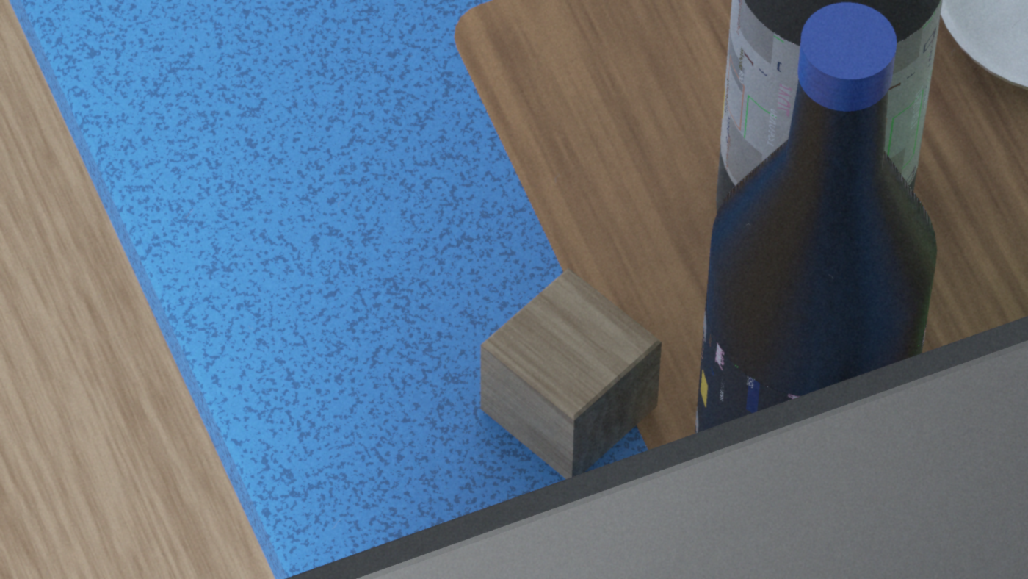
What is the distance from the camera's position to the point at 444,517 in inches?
62.87

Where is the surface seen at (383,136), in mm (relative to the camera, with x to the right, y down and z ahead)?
(-51, -60, 1692)

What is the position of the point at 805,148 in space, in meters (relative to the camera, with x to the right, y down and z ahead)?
(0.093, -0.045, 1.375)

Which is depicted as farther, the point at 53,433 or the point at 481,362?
the point at 53,433

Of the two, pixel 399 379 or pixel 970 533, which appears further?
pixel 399 379

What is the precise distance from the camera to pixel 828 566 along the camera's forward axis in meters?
1.113

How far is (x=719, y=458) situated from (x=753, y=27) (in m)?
0.521

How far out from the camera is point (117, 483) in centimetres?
267.2

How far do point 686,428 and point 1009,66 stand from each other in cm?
21.1

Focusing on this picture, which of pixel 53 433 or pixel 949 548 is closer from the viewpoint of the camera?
pixel 949 548

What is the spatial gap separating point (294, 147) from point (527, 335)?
15.7cm

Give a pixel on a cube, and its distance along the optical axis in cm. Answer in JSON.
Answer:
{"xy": [570, 375], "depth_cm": 157.5}

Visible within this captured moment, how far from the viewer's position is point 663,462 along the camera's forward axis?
1.038 m

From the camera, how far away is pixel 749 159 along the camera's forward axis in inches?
63.26

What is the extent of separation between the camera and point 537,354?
158.0 cm

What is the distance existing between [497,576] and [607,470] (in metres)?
0.038

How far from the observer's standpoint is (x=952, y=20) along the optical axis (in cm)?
170.2

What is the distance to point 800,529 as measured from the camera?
3.575ft
